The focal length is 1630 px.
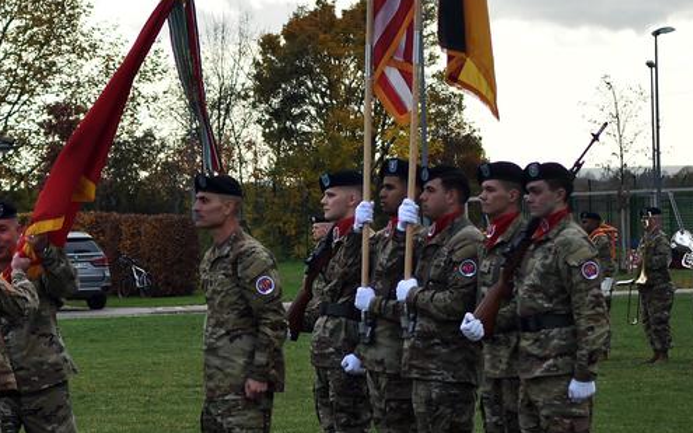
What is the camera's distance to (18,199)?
5682 cm

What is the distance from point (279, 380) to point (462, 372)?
1080mm

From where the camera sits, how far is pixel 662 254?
21.9 m

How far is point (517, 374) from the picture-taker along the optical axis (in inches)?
362

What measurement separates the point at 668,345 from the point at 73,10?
126ft

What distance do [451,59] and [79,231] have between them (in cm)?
2839

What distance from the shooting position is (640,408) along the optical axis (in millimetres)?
16542

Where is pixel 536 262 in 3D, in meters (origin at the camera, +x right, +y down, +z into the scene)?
(1.06, 0.26, 9.10)

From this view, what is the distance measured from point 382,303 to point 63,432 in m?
2.00

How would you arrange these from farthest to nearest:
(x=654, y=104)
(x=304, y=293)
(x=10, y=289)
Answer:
(x=654, y=104) → (x=304, y=293) → (x=10, y=289)

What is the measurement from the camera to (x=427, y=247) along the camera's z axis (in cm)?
976

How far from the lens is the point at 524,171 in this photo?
368 inches

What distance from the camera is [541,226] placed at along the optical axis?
30.1ft

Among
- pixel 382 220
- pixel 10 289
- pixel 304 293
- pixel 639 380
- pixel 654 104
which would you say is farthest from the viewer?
pixel 654 104

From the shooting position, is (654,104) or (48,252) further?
(654,104)

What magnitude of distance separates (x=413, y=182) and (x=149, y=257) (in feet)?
103

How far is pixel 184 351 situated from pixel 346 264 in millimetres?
14100

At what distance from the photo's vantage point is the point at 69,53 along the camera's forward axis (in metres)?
56.3

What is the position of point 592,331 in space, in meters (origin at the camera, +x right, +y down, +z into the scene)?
(1.32, 0.61, 8.73)

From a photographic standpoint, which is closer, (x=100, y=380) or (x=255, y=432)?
(x=255, y=432)

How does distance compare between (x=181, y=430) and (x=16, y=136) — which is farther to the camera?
(x=16, y=136)

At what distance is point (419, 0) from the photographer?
10.1 meters

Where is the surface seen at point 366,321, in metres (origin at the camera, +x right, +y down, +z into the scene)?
(0.12, 0.63, 9.74)
